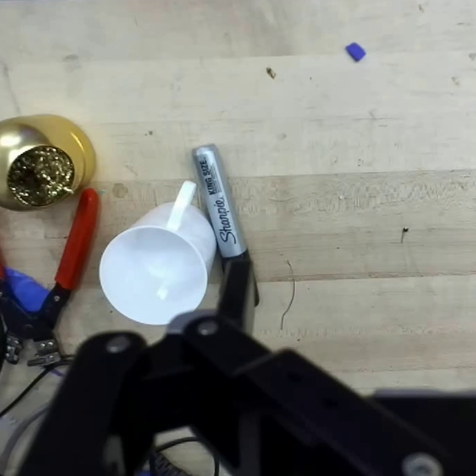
**Question:** From the camera's view, to catch the white mug before it topples sideways into the gold tip cleaner, put the support on its left or right side?
**Answer:** left

**Question:** Would a robot be mistaken if it reported that the gold tip cleaner appears right of the white mug in the camera image?
**Answer:** yes

**Question:** If the items were listed from top to bottom as they appear in the image, would the white mug come before the gold tip cleaner?
**Answer:** no

